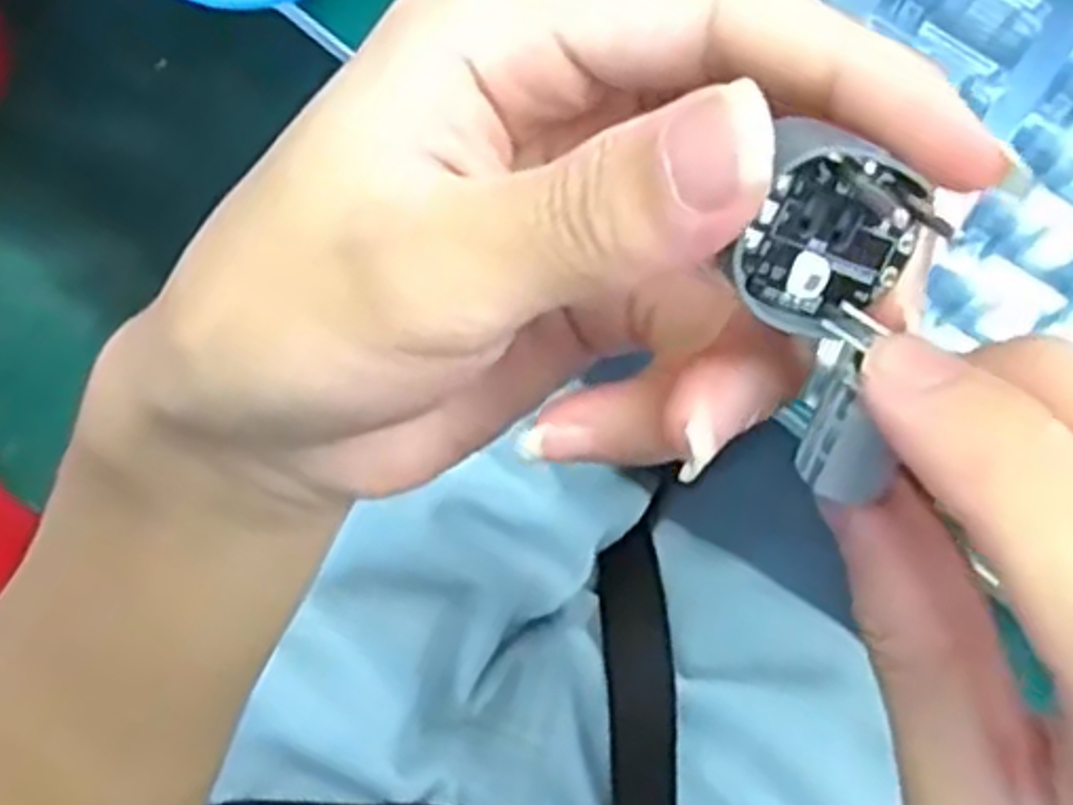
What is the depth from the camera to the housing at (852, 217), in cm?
16.1
